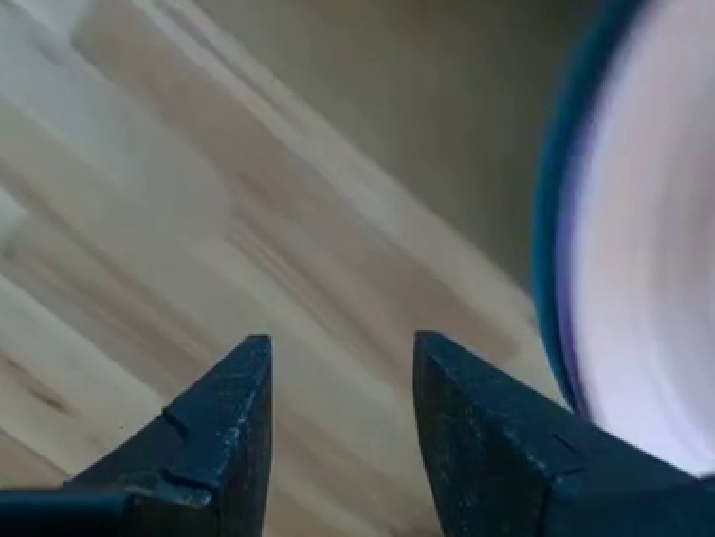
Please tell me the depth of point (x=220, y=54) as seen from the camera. roughly 30.0 cm
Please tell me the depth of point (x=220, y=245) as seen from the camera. roughly 33.3 cm
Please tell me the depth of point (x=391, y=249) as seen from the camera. roughly 33.4 cm
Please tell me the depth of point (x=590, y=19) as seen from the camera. roughly 29.8 cm
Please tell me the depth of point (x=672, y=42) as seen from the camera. roughly 16.1 cm
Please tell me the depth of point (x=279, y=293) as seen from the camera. roughly 34.2 cm
